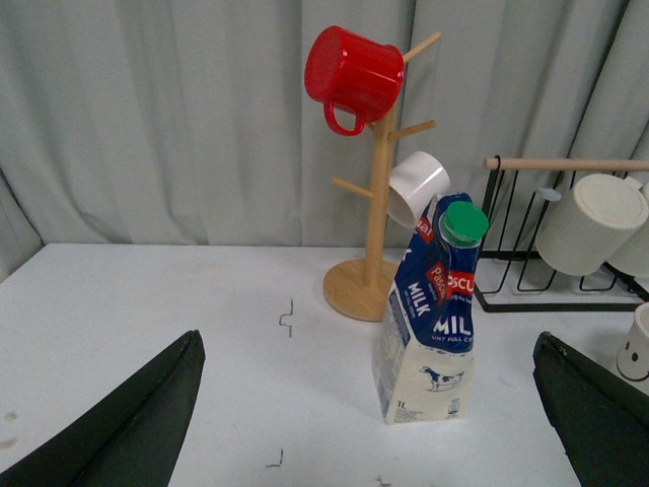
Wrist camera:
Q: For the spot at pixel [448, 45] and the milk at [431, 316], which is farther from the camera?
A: The spot at pixel [448, 45], it's more distant.
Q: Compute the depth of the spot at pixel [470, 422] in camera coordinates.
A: 38 cm.
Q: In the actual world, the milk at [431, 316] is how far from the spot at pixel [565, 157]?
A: Approximately 39 cm.
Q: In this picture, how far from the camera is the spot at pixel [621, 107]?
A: 49 cm or so.
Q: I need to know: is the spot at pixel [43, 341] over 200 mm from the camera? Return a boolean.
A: true
